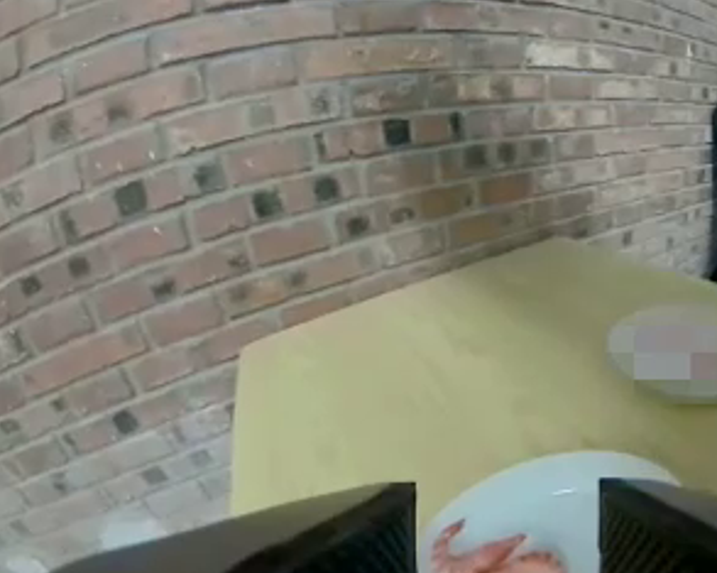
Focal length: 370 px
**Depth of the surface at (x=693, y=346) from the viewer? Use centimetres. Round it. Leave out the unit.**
26

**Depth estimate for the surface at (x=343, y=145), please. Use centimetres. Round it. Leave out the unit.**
54

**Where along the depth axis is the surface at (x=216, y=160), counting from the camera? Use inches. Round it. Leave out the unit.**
20

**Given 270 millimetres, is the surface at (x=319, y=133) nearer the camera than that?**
No

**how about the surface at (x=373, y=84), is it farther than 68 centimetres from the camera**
No

